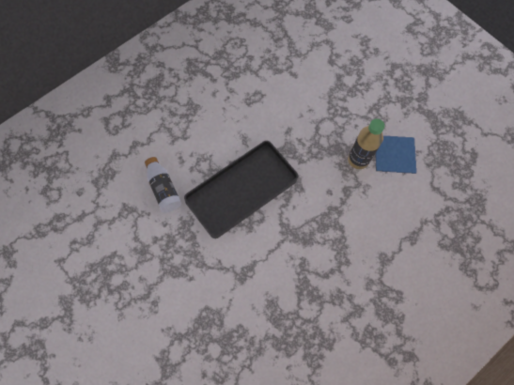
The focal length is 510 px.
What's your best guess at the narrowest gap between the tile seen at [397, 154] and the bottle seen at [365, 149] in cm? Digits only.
1.3

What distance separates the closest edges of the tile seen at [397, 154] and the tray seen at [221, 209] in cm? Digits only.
18.3

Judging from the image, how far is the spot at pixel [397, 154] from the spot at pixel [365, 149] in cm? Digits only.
13.8

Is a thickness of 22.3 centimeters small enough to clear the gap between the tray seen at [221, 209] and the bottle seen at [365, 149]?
No.

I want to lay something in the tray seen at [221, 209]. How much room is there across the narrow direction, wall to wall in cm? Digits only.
11.3

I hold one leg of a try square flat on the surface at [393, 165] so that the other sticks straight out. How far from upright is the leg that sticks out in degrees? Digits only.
1

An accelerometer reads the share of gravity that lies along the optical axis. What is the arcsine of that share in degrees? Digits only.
68

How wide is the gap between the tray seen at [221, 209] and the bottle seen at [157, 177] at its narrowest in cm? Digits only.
0.9

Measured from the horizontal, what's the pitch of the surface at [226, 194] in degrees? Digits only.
0

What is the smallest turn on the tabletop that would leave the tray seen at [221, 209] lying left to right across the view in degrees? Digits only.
38

